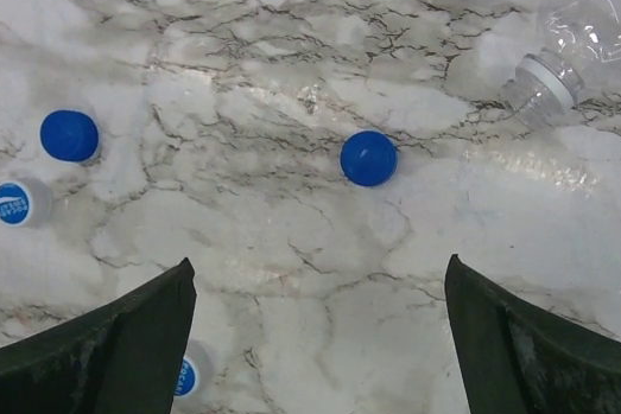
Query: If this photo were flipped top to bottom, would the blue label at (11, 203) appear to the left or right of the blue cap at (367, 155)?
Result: left
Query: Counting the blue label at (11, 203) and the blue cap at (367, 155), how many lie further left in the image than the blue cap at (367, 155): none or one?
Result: one
